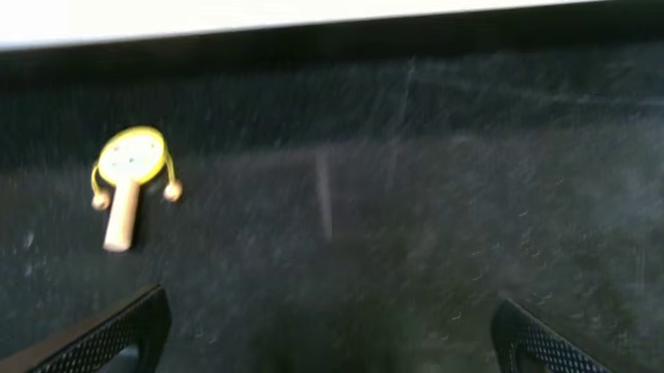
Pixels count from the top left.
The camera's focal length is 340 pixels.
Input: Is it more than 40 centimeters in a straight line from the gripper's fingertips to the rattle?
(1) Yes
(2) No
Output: (2)
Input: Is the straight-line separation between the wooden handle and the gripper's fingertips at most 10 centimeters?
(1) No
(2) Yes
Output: (1)
